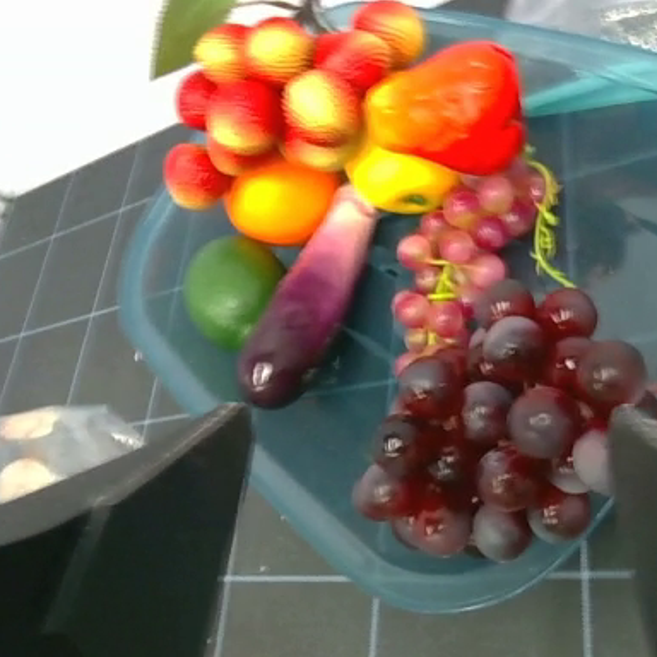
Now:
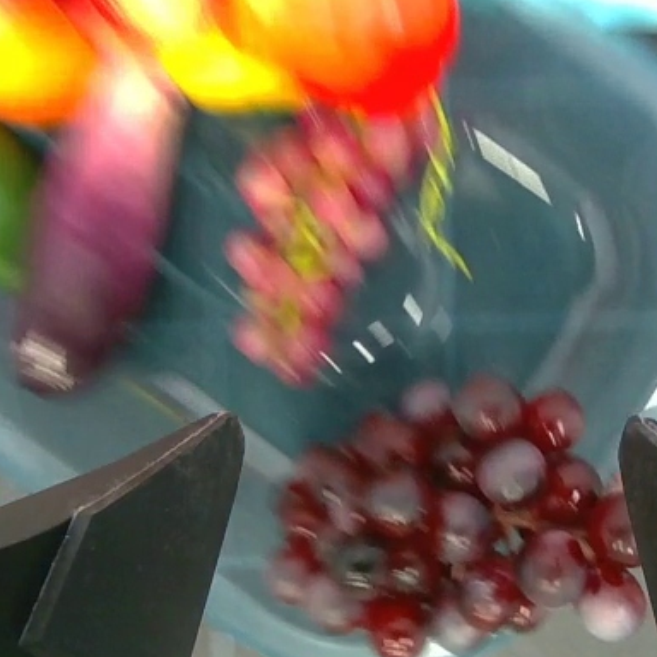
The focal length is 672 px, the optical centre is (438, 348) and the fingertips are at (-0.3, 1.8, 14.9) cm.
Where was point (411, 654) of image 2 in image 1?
[446, 542]
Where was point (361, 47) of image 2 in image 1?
[452, 115]
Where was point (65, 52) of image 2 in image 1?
[310, 199]
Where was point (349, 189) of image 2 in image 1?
[470, 235]
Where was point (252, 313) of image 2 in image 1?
[407, 350]
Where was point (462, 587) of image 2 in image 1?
[481, 464]
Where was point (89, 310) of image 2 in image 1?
[290, 345]
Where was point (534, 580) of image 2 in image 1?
[521, 431]
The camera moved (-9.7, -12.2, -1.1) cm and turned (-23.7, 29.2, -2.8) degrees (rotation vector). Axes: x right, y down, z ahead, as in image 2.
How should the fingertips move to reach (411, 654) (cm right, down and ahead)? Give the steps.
In image 1: (446, 542)
Lens distortion: small
Without the rotation = (446, 542) rotated by (23.7, -29.2, 2.8) degrees = (70, 250)
Shift in y = 250 - 654 = -404 px
Pixels from centre = 250 - 348 = -98 px
Depth = (focal length · move down - pixels from centre · move ahead) / shift = (672 · (-12.2) - (-98) · (-1.1)) / (-404) = (-8198.4 - 107.8) / (-404) = -8306.2 / (-404) = 20.6 cm
Right of the camera = (x - centre x) · depth / focal length = (411 - 438) · 20.6 / 672 = -0.8 cm
Down from the camera = (y - centre y) · depth / focal length = (654 - 348) · 20.6 / 672 = 9.4 cm
From the fingertips = (right, down, depth) - fingertips = (-0.8, 9.4, 20.6) - (-0.3, 1.8, 14.9) = (-0.5, 7.6, 5.7) cm
Would the fingertips close on that exact spot? no
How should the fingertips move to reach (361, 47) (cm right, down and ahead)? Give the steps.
In image 1: (452, 115)
Lens distortion: small
Without the rotation = (452, 115) rotated by (23.7, -29.2, 2.8) degrees = (44, -366)
Shift in y = -366 - 47 = -413 px
Pixels from centre = -366 - 348 = -714 px
Depth = (focal length · move down - pixels from centre · move ahead) / shift = (672 · (-12.2) - (-714) · (-1.1)) / (-413) = (-8198.4 - 785.4) / (-413) = -8983.8 / (-413) = 21.8 cm
Right of the camera = (x - centre x) · depth / focal length = (361 - 438) · 21.8 / 672 = -2.5 cm
Down from the camera = (y - centre y) · depth / focal length = (47 - 348) · 21.8 / 672 = -9.8 cm
From the fingertips = (right, down, depth) - fingertips = (-2.5, -9.8, 21.8) - (-0.3, 1.8, 14.9) = (-2.2, -11.6, 6.9) cm
Would the fingertips close on that exact spot? no
